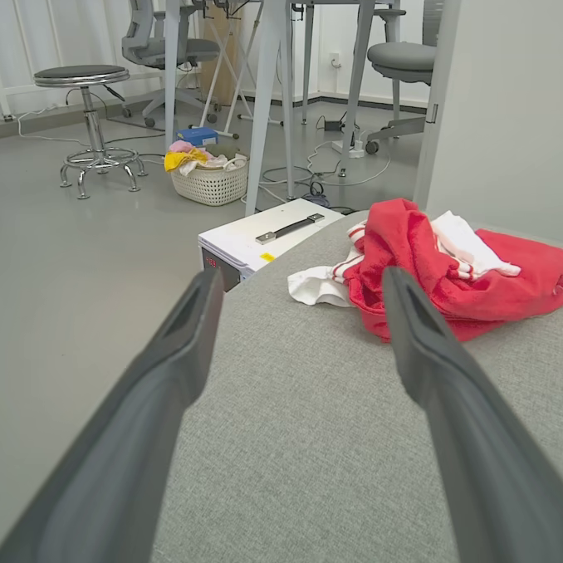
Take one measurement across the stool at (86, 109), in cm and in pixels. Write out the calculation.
True size ≈ 41.2 cm
Edges: (79, 66), (98, 173)
Apparent size = sqrt((98 - 79)^2 + (173 - 66)^2) = 109 px
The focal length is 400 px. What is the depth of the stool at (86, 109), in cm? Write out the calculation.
Distance from the camera = focal length * true size / apparent size = 400 * 41.2 / 109 = 151.2 cm
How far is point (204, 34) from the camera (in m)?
2.742
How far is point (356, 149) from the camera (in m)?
2.107
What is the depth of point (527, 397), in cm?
26.8
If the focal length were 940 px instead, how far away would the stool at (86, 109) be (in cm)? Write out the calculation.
Distance from the camera = focal length * true size / apparent size = 940 * 41.2 / 109 = 355.3 cm
